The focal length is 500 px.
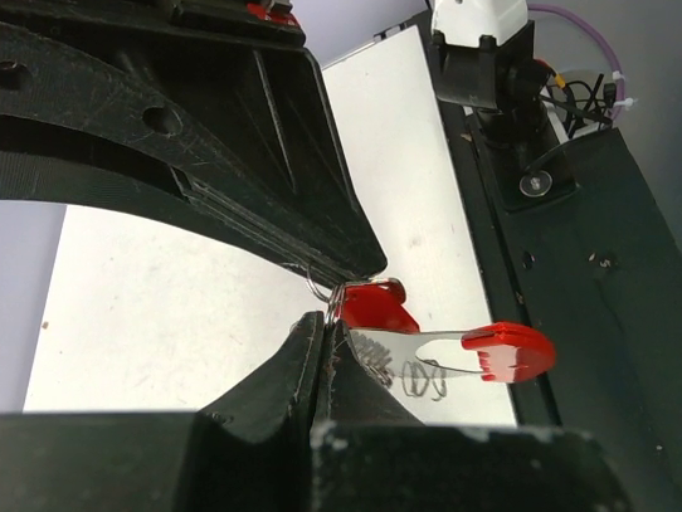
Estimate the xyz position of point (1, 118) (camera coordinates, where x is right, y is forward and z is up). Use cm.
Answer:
(-8.2, 11.9, 3.3)

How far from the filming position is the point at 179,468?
32 mm

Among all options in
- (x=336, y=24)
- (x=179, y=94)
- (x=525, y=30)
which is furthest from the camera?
(x=336, y=24)

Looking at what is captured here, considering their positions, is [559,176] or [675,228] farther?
[559,176]

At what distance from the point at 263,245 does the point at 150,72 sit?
0.059 m

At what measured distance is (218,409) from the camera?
3.10 inches

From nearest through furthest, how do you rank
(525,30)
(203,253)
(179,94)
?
(179,94), (525,30), (203,253)

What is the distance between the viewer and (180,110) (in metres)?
0.120

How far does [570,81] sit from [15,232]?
862 millimetres

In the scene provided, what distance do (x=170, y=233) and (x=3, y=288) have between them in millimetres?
297

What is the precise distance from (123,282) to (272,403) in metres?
0.737

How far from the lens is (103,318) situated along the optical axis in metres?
0.735

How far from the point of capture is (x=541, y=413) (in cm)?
41.1

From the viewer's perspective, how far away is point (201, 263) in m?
0.684

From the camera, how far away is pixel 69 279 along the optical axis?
818mm

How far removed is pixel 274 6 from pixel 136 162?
63 millimetres

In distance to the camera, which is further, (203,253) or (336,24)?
(336,24)

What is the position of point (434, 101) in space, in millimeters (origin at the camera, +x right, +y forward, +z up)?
(115, 610, 189)

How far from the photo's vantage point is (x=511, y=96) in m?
0.441

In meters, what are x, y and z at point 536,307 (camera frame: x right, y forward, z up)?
(0.179, 0.449, -0.047)

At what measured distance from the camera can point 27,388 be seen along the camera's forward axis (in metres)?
0.755

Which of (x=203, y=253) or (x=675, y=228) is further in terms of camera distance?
(x=203, y=253)

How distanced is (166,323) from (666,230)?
58.2 centimetres
